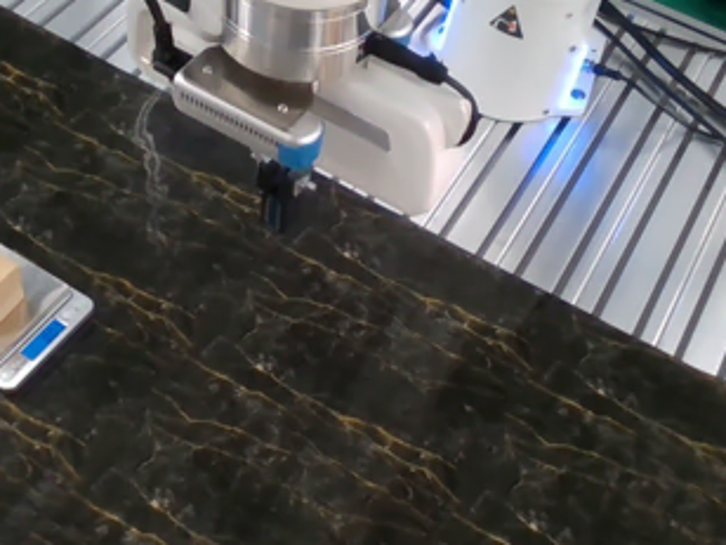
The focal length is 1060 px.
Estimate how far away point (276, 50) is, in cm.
50.8
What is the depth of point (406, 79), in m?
0.527
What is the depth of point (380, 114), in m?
0.535
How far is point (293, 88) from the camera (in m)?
0.545
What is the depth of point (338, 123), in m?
0.561
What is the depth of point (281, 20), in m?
0.492
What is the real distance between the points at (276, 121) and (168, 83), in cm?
7.7
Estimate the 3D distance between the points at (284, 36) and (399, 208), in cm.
12.4
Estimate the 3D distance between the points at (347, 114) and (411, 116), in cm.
3.6
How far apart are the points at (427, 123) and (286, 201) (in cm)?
14.5
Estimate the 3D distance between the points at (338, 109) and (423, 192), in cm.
6.2
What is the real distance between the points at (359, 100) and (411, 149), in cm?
3.6
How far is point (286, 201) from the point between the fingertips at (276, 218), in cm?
3.5
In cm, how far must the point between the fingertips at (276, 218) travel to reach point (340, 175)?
10.9
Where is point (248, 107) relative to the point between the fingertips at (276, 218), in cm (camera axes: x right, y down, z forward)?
-1.0, -5.8, -9.5
